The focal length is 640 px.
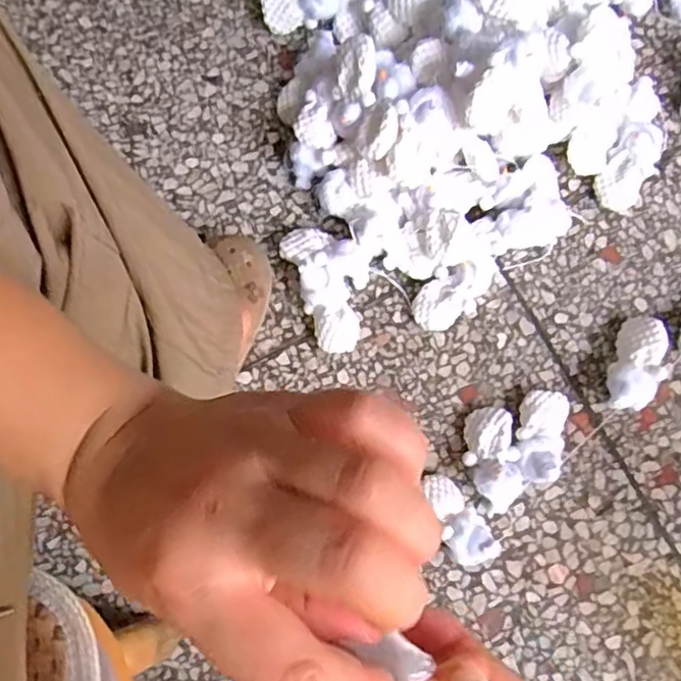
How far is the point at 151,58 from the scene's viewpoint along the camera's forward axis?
28.04 inches

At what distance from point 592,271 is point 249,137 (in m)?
0.38

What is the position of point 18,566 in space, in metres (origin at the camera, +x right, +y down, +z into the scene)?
(-0.170, 0.120, 0.336)

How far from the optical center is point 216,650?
15.7cm

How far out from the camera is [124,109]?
2.283 ft

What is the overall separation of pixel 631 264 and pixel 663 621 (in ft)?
1.11

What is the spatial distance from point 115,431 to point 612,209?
1.920ft

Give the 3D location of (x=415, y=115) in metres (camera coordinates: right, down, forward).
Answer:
(0.068, -0.200, 0.584)

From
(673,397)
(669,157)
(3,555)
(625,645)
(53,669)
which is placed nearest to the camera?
(3,555)

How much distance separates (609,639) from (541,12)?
22.55 inches

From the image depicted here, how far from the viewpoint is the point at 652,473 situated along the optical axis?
577mm

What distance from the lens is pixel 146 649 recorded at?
507 mm

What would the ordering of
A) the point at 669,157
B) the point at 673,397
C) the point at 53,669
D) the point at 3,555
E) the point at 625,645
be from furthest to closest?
the point at 669,157 → the point at 673,397 → the point at 625,645 → the point at 53,669 → the point at 3,555

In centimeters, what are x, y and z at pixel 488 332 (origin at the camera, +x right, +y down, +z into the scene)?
(14.4, -0.7, 61.7)

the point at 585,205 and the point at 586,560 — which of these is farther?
the point at 585,205

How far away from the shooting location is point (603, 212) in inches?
25.55

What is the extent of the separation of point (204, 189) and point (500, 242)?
30.3 cm

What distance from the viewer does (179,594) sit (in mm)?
160

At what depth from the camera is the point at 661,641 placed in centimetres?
53.7

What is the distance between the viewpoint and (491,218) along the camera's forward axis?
639mm

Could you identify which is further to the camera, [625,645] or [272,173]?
[272,173]

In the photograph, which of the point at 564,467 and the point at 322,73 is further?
the point at 322,73

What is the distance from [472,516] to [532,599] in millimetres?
96
